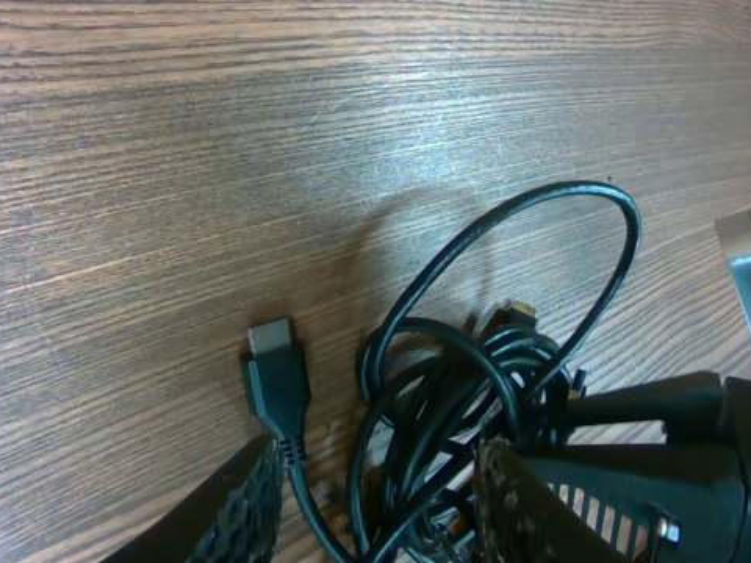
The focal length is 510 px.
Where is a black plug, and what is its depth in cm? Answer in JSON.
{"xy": [276, 372], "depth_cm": 16.9}
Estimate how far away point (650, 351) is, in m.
0.34
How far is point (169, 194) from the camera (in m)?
0.15
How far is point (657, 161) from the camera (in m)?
0.30
